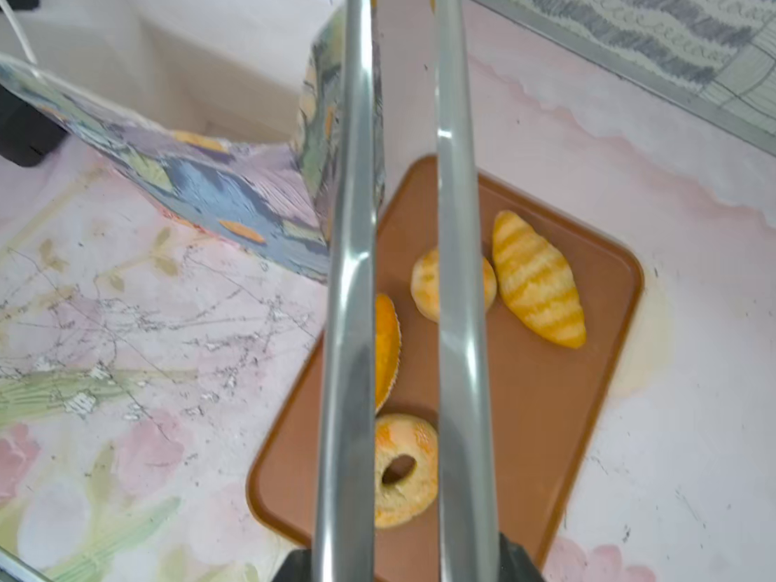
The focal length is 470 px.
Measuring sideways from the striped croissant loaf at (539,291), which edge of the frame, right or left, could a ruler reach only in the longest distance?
left
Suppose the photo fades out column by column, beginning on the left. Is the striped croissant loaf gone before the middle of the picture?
no
